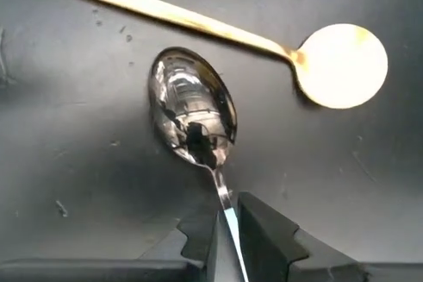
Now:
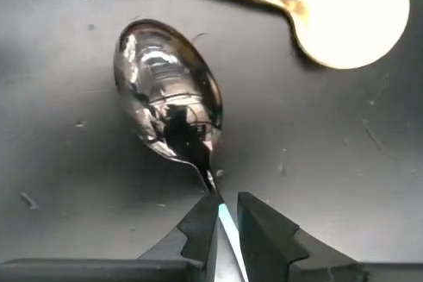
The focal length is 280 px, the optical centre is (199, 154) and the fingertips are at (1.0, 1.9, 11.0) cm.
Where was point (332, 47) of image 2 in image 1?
[326, 91]
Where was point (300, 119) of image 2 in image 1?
[299, 149]
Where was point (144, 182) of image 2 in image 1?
[163, 197]
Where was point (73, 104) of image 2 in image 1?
[110, 126]
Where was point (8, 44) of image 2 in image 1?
[63, 74]
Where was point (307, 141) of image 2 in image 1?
[306, 168]
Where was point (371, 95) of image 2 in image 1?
[360, 132]
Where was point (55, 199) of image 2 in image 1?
[84, 208]
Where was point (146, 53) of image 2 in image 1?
[172, 75]
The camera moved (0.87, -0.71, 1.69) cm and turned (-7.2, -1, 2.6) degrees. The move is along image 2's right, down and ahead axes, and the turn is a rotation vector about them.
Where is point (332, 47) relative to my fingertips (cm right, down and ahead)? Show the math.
Same point in image 1: (326, 91)
Lens distortion: small
Corrected for the turn = (326, 91) rotated by (7.2, 1, -2.6) degrees = (333, 46)
Parallax in x = 333 - 332 = 1 px, too small to triangulate
Depth ≈ 11.3 cm
Right of the camera = (x - centre x) · depth / focal length = (332 - 199) · 11.3 / 280 = 5.4 cm
Down from the camera = (y - centre y) · depth / focal length = (47 - 154) · 11.3 / 280 = -4.3 cm
From the fingertips = (right, down, depth) - fingertips = (5.4, -4.3, 11.3) - (1.0, 1.9, 11.0) = (4.4, -6.2, 0.3) cm
Between the fingers? no
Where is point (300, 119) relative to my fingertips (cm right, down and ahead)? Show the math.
Same point in image 1: (299, 149)
Lens distortion: small
Corrected for the turn = (299, 149) rotated by (7.2, 1, -2.6) degrees = (305, 109)
Parallax in y = 109 - 119 = -10 px
Pixels from centre = 109 - 154 = -45 px
Depth = (focal length · move down - pixels from centre · move ahead) / parallax = (280 · (-0.71) - (-45) · 1.69) / (-10) = (-198.8 - (-76.05)) / (-10) = -122.75 / (-10) = 12.3 cm
Right of the camera = (x - centre x) · depth / focal length = (300 - 199) · 12.3 / 280 = 4.4 cm
Down from the camera = (y - centre y) · depth / focal length = (119 - 154) · 12.3 / 280 = -1.5 cm
From the fingertips = (right, down, depth) - fingertips = (4.4, -1.5, 12.3) - (1.0, 1.9, 11.0) = (3.4, -3.4, 1.3) cm
Between the fingers? no
